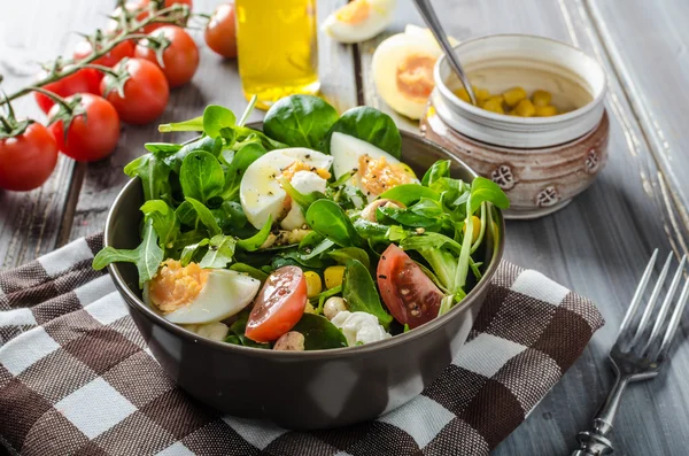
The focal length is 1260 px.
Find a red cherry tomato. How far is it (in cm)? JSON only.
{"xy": [407, 288], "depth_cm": 53.7}
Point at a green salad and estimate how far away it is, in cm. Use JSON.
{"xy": [303, 230], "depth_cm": 57.1}
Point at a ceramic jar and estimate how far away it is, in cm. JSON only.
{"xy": [525, 140], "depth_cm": 68.1}
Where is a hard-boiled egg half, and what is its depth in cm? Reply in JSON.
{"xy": [199, 293], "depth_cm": 53.3}
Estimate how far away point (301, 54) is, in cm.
79.6
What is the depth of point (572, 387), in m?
0.595
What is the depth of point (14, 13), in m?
0.922
